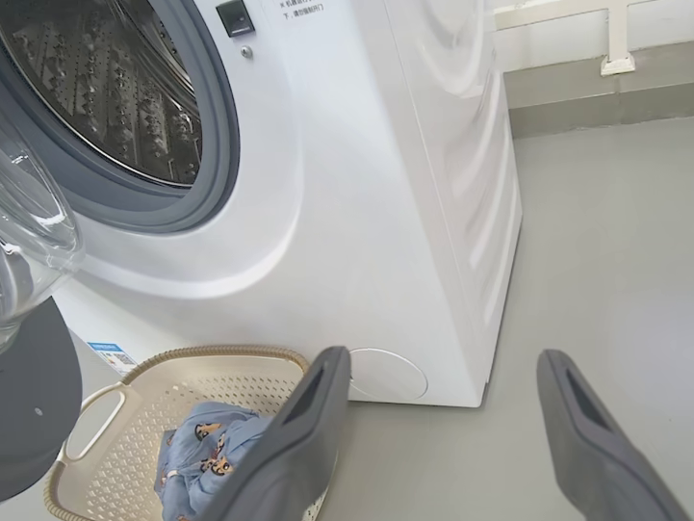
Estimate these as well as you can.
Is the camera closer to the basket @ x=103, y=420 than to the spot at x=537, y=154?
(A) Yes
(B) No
(A) Yes

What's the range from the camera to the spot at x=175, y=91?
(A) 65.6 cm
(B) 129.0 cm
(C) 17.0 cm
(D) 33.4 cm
(A) 65.6 cm

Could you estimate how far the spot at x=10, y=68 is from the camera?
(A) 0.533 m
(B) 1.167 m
(A) 0.533 m

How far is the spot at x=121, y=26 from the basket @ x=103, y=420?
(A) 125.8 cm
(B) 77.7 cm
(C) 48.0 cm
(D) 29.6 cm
(C) 48.0 cm

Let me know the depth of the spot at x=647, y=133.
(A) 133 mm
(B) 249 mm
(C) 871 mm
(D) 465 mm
(C) 871 mm

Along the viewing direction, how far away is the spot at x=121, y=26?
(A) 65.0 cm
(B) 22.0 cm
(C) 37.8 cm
(A) 65.0 cm

